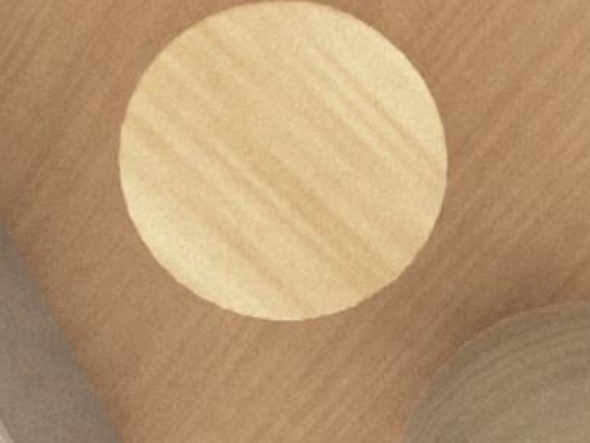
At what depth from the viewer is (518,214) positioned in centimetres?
13.0

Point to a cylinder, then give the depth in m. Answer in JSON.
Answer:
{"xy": [283, 160], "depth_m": 0.100}

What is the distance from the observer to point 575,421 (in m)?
0.09

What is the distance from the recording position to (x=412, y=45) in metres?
0.12

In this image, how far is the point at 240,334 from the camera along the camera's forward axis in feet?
0.46

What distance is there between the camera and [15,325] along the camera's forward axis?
12.8 centimetres

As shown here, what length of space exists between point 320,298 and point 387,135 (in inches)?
1.06

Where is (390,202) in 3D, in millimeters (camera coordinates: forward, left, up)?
(101, -14, 3)

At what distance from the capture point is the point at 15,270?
13.3 centimetres

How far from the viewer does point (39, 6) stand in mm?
123

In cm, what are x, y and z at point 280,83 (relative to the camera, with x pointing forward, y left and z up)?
(9.6, 0.2, 1.9)

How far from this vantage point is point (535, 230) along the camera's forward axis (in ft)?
0.43
